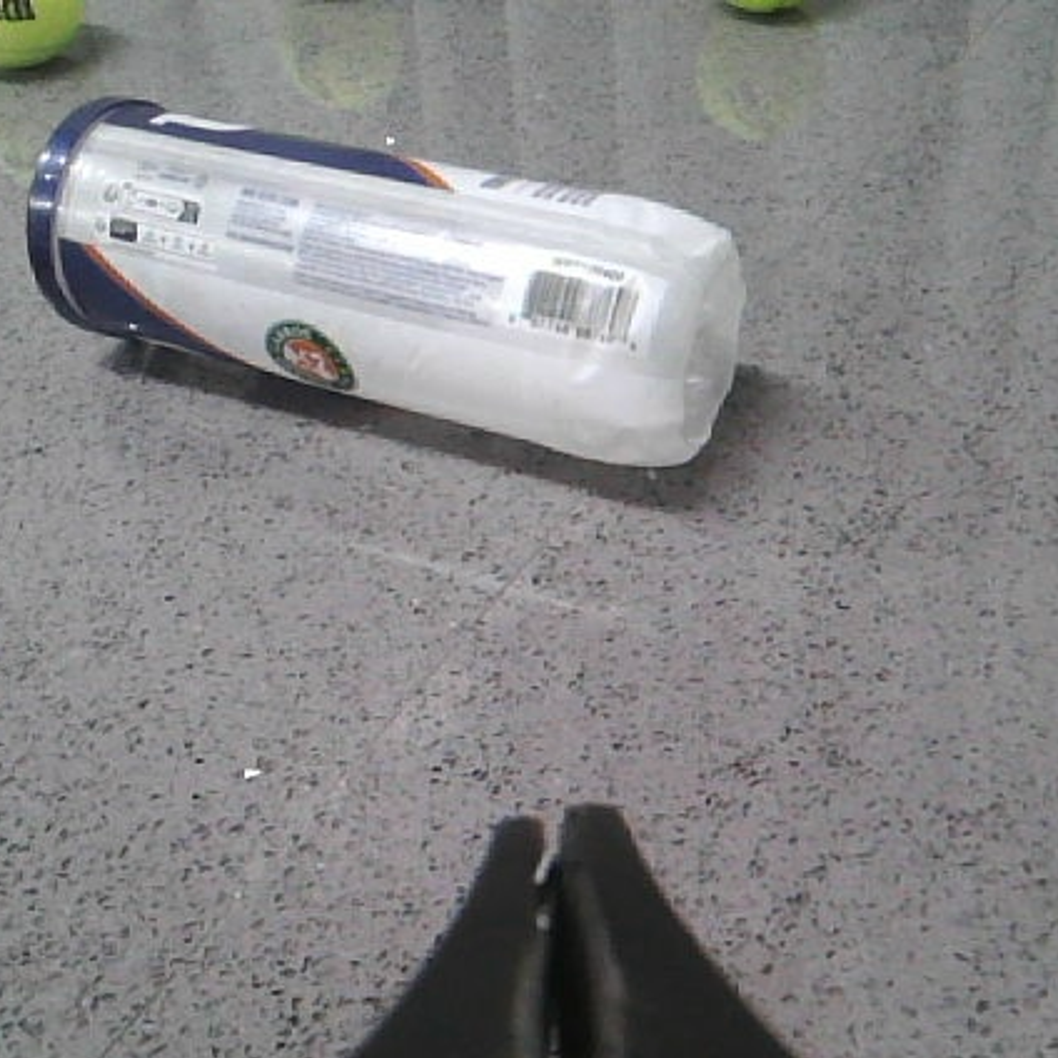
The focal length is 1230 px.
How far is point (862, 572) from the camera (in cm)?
33.7
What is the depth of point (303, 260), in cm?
35.2
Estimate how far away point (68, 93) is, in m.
0.56
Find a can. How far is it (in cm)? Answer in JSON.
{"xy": [550, 313], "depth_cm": 33.0}
